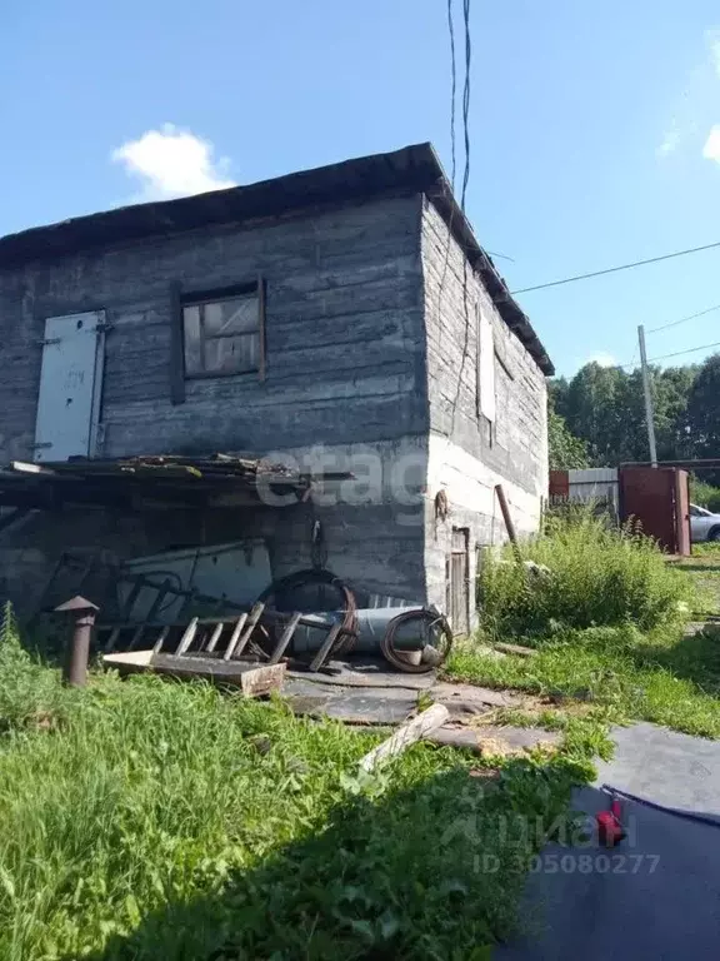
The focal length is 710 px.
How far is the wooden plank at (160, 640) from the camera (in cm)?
660.5
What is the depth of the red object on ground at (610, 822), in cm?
332.9
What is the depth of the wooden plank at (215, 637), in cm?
657.8
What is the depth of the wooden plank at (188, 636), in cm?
644.1
